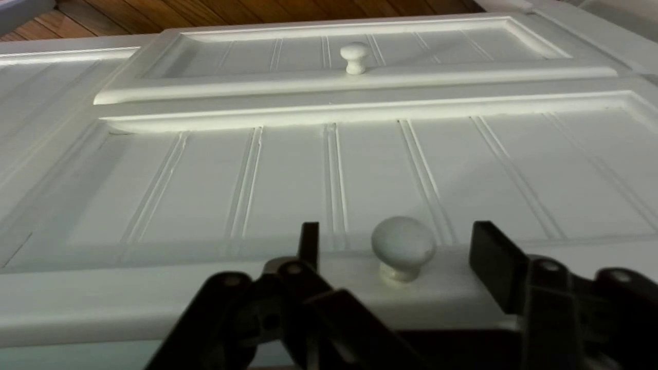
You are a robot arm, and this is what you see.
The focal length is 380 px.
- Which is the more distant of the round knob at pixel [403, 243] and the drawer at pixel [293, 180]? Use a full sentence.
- Between the round knob at pixel [403, 243] and the drawer at pixel [293, 180], the one lying at greater depth is the drawer.
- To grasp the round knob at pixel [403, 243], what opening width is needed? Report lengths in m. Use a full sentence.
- From the image, the width of the round knob at pixel [403, 243] is estimated at 0.026 metres.
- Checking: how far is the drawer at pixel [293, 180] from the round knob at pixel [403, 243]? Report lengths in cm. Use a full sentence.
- The estimated distance from the round knob at pixel [403, 243] to the drawer at pixel [293, 180] is 10.4 centimetres.
